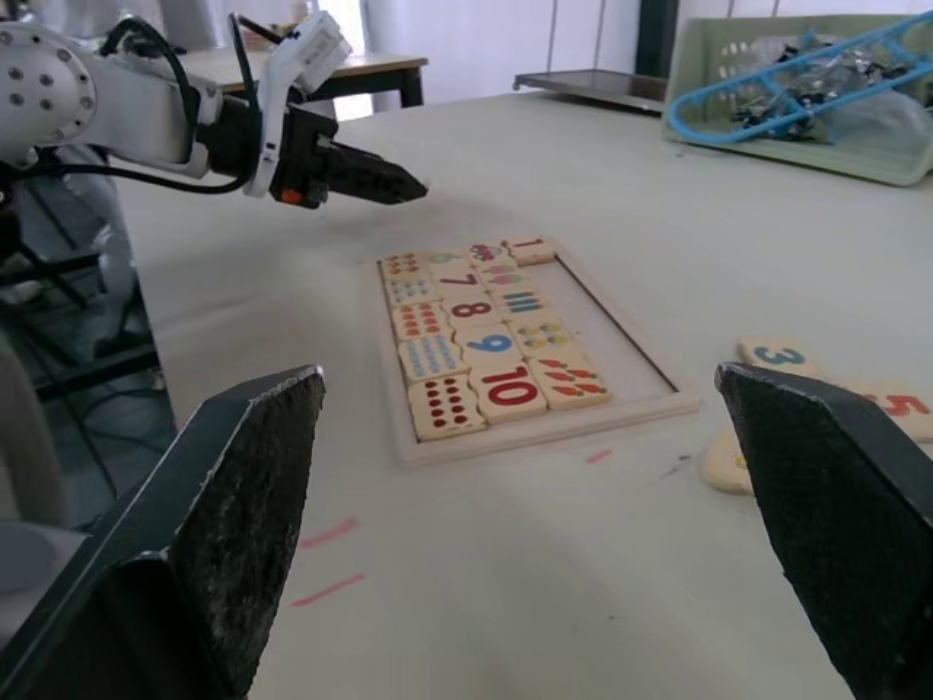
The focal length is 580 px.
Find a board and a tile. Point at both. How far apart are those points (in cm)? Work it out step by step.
Board: at (561, 365), depth ≈ 26.1 cm
Tile: at (510, 394), depth ≈ 24.5 cm
Gap across the image ≈ 2.7 cm
Depth gap = 26.1 − 24.5 = 1.6 cm
Total distance = √(gap across the image² + depth gap²) = √(2.7² + 1.6²) = 3.1 cm
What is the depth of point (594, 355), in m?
0.27
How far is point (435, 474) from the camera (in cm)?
21.5
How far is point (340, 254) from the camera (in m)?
0.40
